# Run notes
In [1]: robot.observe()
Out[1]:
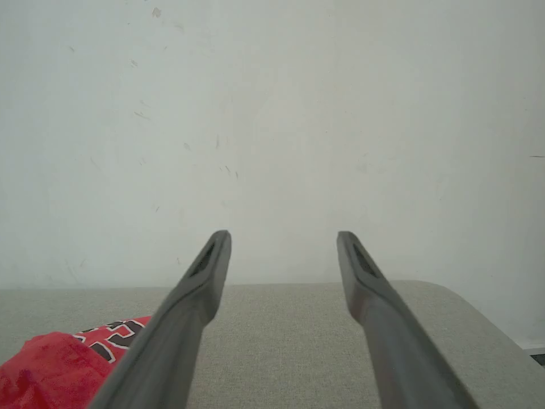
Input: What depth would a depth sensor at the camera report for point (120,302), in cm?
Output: 46 centimeters
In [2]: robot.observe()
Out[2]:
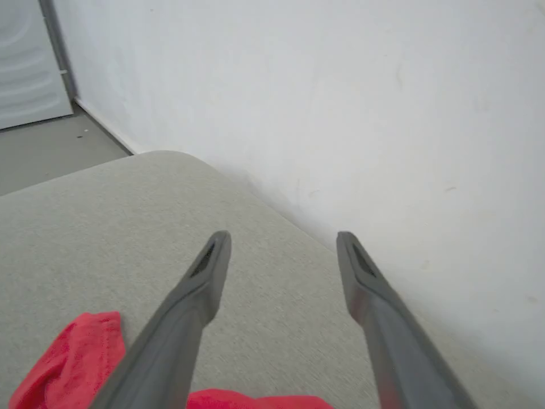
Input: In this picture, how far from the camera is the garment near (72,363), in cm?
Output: 24 centimeters
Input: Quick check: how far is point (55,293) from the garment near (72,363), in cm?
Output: 12 centimeters
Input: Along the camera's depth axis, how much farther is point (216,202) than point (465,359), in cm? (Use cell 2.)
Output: 22 centimeters
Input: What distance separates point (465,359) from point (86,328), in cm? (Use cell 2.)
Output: 37 centimeters
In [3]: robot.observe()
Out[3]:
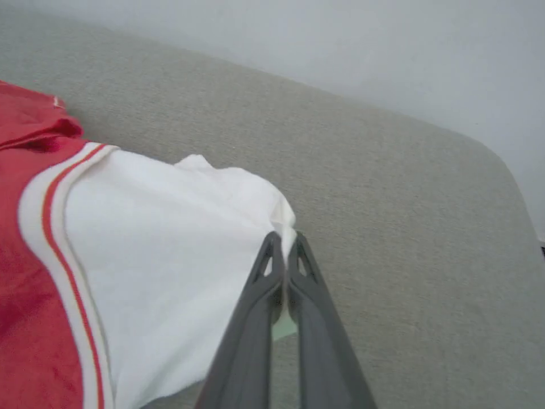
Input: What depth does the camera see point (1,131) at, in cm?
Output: 17 centimeters
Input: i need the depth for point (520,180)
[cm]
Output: 52 centimeters
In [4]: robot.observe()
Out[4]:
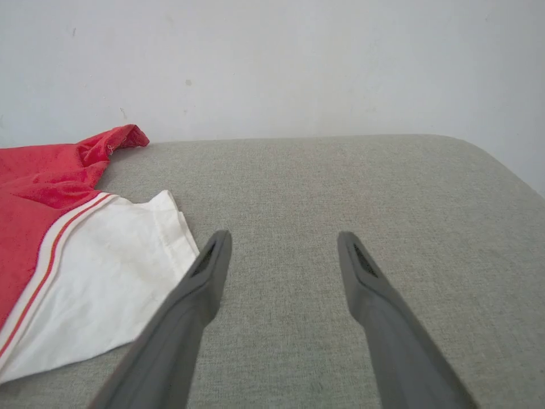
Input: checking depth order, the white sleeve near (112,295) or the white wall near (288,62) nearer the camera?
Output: the white sleeve
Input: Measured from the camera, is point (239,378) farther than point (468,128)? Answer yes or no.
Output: no
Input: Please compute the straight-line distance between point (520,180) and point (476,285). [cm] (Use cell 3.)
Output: 42 centimeters
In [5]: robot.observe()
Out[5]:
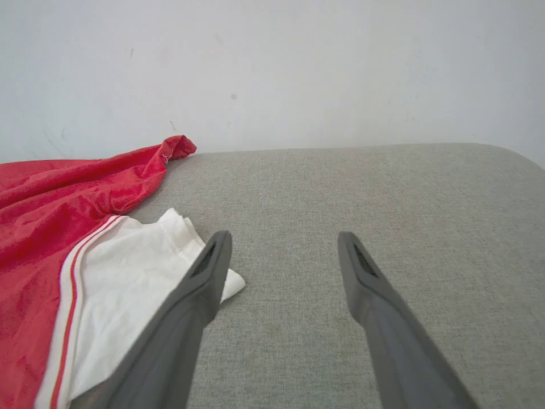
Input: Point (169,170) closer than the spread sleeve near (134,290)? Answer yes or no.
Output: no
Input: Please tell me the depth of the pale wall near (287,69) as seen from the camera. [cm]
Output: 47 centimeters
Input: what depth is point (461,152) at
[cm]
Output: 38 centimeters
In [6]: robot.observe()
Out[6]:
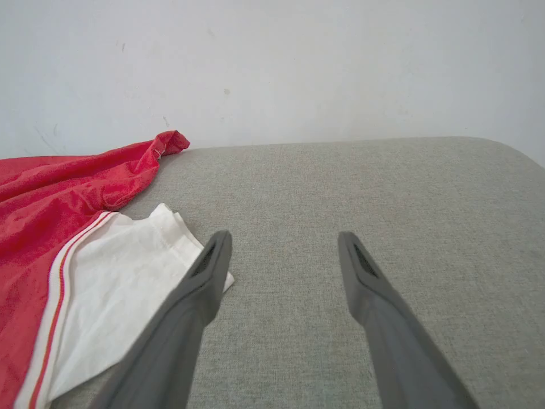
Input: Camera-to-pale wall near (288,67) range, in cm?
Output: 47 centimeters
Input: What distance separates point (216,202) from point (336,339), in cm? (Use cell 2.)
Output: 29 centimeters
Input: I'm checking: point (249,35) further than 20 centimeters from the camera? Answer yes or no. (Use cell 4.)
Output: yes
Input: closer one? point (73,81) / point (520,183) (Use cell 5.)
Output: point (520,183)
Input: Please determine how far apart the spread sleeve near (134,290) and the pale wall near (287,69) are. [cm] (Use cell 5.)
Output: 40 centimeters
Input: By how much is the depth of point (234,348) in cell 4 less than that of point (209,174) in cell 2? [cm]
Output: 39 centimeters
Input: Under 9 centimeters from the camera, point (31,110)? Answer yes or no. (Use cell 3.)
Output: no
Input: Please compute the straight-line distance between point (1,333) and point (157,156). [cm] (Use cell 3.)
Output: 15 centimeters
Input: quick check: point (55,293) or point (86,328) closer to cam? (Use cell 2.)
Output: point (86,328)
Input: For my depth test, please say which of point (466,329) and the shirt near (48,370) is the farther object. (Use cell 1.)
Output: point (466,329)
